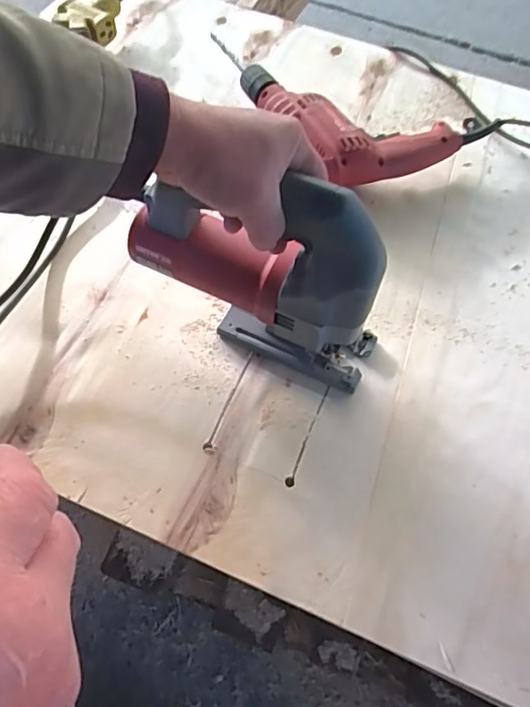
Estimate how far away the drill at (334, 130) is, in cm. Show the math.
Opposite edges: (212, 39), (465, 137)
True span ≈ 37.2 cm
Span in pixels = √((465 - 212)² + (137 - 39)²) = 271 px
Focal length ≈ 530 px
Distance from the camera = focal length × true span / span in pixels = 530 × 37.2 / 271 = 72.8 cm
